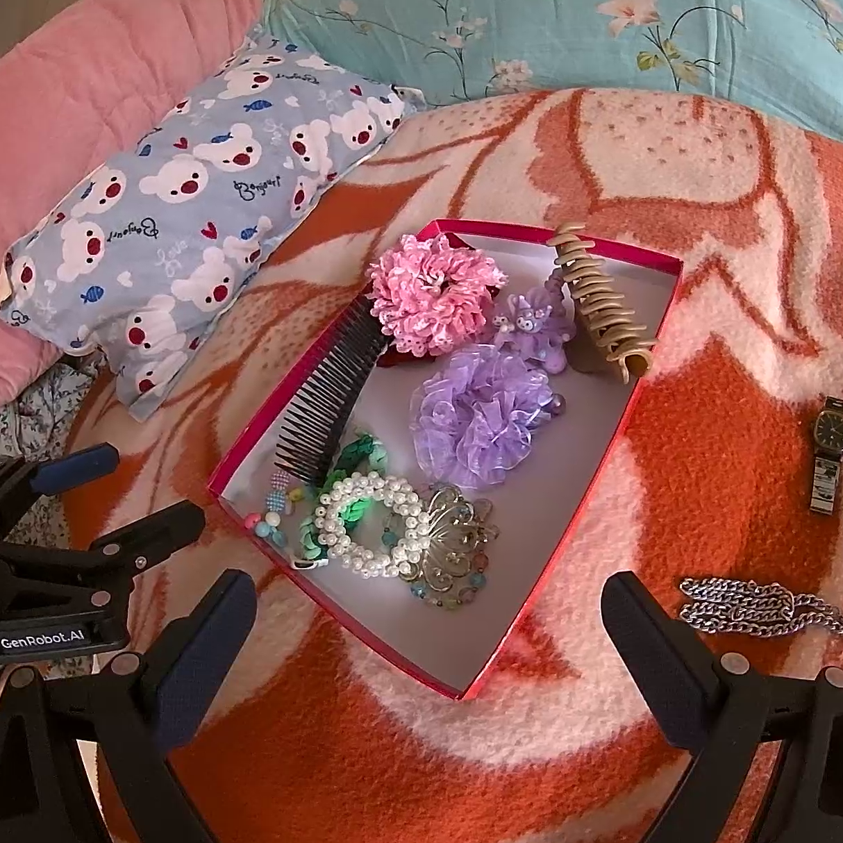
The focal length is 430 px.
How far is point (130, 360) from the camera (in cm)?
37.9
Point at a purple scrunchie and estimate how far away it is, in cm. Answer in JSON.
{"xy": [476, 415], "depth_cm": 21.3}
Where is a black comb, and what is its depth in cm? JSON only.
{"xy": [318, 415], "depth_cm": 27.7}
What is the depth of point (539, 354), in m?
0.234
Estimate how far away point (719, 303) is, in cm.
23.3
